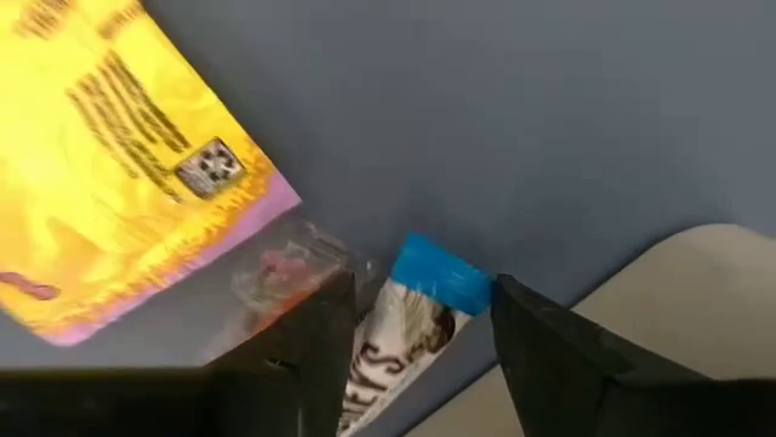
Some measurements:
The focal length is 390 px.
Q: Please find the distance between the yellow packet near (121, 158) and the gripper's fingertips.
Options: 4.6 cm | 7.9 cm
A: 7.9 cm
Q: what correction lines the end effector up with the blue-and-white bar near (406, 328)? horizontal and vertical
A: left by 0.6 cm, down by 0.6 cm
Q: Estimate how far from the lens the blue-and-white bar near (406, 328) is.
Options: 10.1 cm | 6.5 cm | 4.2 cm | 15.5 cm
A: 10.1 cm
